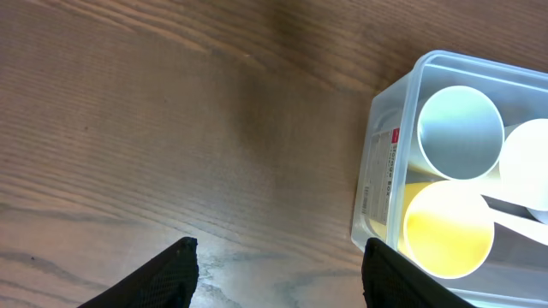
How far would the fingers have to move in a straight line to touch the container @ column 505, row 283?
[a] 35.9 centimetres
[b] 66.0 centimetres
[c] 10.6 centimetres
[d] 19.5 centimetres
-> [a] 35.9 centimetres
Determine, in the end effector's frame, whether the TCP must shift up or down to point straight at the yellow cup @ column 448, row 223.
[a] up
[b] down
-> [b] down
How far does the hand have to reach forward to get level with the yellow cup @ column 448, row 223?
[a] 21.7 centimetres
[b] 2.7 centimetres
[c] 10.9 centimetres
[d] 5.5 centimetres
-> [c] 10.9 centimetres
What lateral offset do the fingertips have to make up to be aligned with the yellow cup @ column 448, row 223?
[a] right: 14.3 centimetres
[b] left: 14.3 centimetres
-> [a] right: 14.3 centimetres
